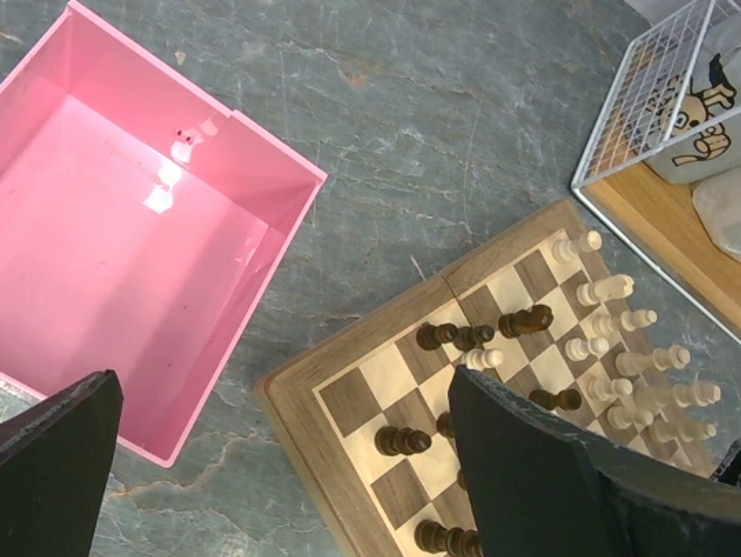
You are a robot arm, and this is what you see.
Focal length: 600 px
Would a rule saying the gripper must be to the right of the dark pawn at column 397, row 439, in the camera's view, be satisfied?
no
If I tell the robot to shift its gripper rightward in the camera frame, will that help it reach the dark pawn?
yes
